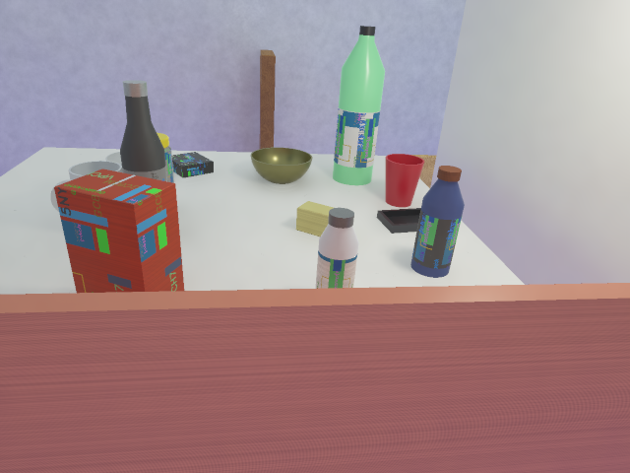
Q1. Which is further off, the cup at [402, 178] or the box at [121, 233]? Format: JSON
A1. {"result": "cup"}

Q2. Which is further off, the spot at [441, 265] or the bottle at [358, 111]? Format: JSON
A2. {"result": "bottle at [358, 111]"}

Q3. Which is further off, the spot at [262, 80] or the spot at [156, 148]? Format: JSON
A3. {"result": "spot at [262, 80]"}

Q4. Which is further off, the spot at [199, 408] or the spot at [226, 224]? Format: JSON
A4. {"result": "spot at [226, 224]"}

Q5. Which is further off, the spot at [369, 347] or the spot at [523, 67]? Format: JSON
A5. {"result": "spot at [523, 67]"}

